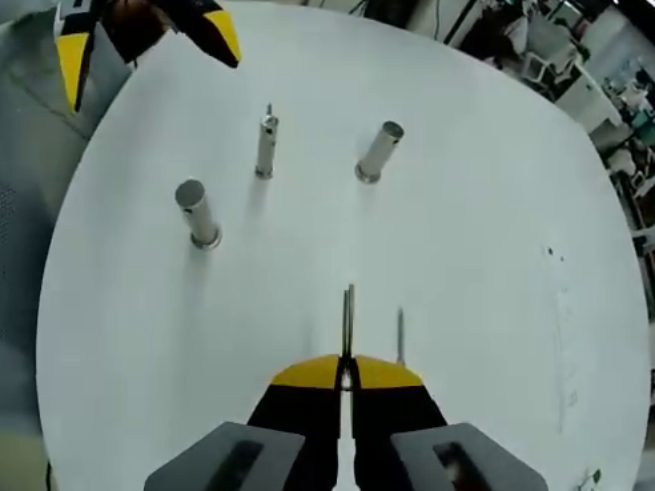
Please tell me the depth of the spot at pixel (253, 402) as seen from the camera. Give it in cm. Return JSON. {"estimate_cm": 17.5}
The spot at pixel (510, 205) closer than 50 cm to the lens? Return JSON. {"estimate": true}
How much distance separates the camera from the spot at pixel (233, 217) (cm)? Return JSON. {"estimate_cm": 22.3}
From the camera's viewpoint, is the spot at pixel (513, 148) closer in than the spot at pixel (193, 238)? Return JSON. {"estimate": false}
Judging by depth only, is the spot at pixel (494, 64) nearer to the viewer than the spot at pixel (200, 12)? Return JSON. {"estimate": false}
